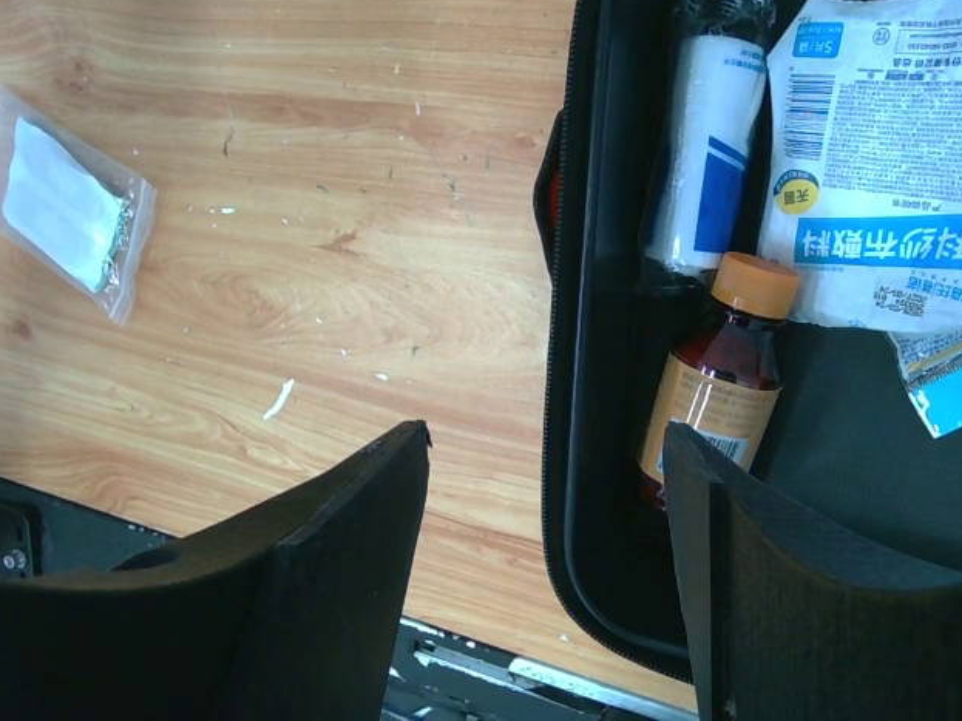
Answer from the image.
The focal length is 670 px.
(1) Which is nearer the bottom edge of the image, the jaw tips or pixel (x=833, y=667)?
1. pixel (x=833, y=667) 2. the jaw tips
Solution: 1
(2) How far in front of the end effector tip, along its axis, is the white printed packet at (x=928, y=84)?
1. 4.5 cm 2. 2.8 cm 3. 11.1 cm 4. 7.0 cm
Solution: 3
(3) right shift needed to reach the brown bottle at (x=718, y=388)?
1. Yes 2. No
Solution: 1
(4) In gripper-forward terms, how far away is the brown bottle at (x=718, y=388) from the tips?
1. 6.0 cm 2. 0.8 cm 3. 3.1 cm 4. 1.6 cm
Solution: 1
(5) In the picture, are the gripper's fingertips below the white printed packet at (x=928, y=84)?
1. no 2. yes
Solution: 2
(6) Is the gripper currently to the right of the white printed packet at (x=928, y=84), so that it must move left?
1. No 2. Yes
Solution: 1
